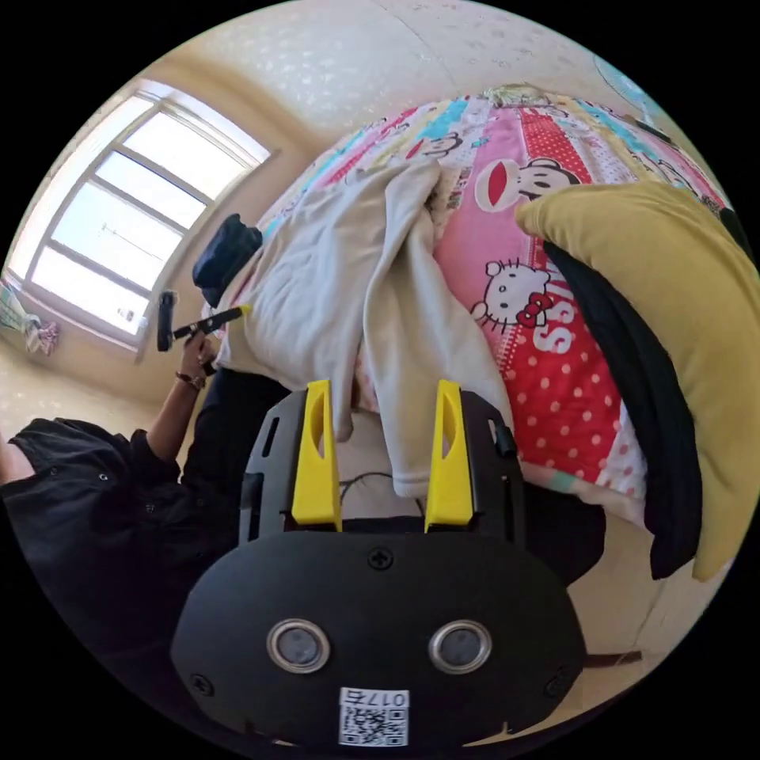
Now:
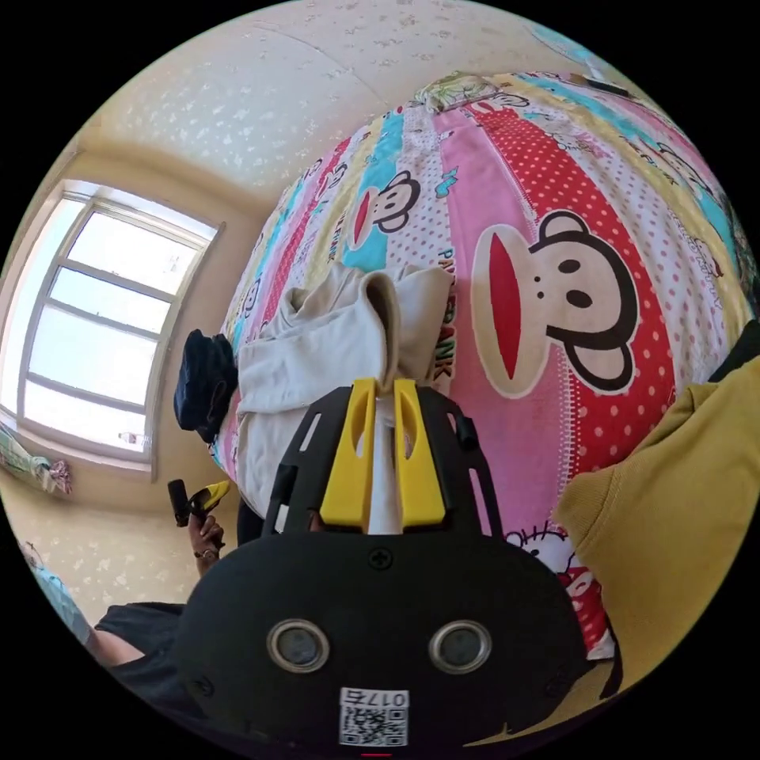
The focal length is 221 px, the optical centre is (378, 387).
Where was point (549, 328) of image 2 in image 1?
[520, 192]
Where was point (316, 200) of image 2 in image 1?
[375, 143]
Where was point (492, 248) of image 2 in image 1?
[496, 167]
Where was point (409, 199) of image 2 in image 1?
[452, 145]
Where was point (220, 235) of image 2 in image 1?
[271, 159]
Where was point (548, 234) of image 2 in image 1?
[533, 164]
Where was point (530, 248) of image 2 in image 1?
[520, 168]
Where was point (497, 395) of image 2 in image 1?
[482, 212]
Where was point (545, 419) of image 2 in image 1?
[512, 220]
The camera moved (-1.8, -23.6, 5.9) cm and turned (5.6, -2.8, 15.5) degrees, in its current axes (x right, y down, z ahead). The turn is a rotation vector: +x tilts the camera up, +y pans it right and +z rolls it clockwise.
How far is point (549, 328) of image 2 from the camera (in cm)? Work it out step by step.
Match in image 1: (520, 192)
Lens distortion: too large to triangulate
Estimated depth ≈ 15.1 cm
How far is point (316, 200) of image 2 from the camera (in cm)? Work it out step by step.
Match in image 1: (375, 143)
Lens distortion: too large to triangulate
Estimated depth ≈ 58.2 cm
